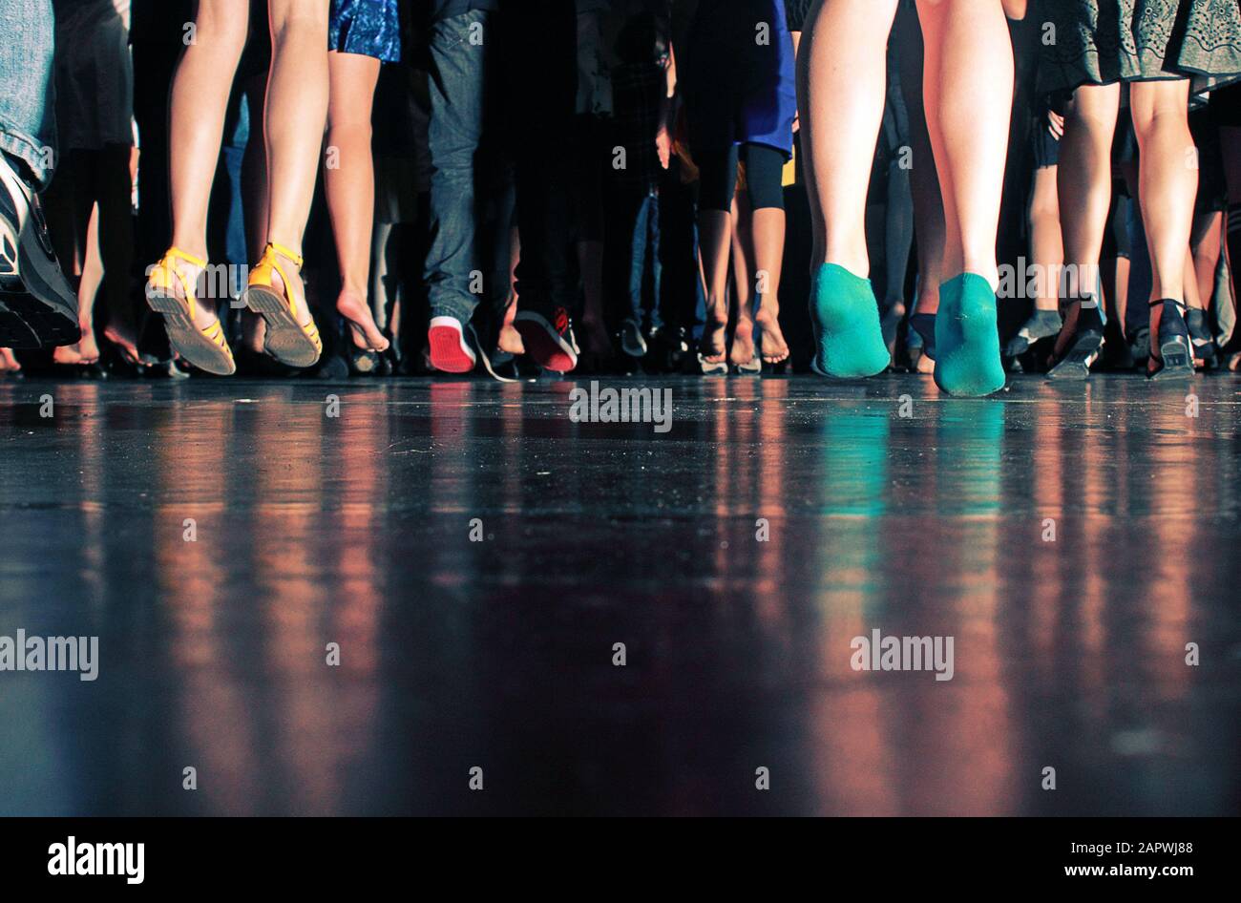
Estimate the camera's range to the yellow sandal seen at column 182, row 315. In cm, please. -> Roughly 354 cm.
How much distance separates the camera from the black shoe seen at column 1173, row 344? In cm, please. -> Roughly 409 cm.
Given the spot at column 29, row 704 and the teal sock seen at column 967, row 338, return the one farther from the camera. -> The teal sock seen at column 967, row 338.
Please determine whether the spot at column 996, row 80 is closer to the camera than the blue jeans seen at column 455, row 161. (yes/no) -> Yes.
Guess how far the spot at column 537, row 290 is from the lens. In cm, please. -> Roughly 401 cm.
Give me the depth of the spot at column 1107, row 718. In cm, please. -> Roughly 172 cm.
